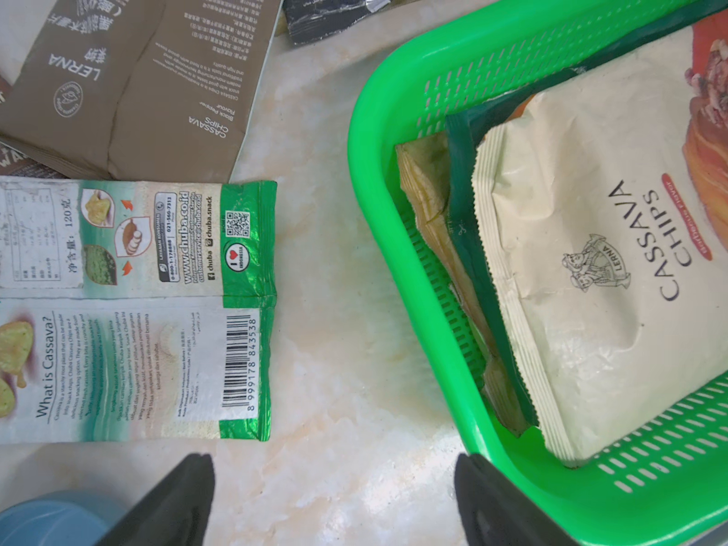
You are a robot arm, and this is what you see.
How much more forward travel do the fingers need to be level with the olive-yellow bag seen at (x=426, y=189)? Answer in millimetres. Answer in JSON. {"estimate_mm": 148}
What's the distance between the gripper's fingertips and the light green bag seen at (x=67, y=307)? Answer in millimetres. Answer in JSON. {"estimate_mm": 221}
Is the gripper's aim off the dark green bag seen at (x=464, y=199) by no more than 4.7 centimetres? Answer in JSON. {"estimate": false}
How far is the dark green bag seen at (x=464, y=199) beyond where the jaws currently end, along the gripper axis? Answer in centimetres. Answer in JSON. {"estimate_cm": 13.1}
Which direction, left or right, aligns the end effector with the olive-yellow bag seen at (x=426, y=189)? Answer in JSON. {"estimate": "right"}
